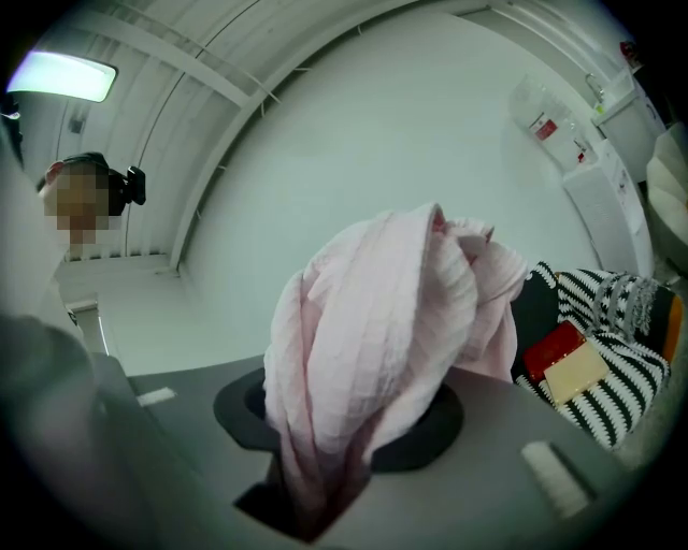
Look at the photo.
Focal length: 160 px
Operator: Of the spot at (x=270, y=204) and the spot at (x=354, y=141), which is a longer way from the camera?
Robot: the spot at (x=270, y=204)
Operator: Looking at this photo, is the spot at (x=456, y=161) or the spot at (x=278, y=187) farther from where the picture was taken?
Robot: the spot at (x=278, y=187)
Operator: Next: the spot at (x=469, y=193) or the spot at (x=252, y=331), which is closer to the camera?
Robot: the spot at (x=469, y=193)
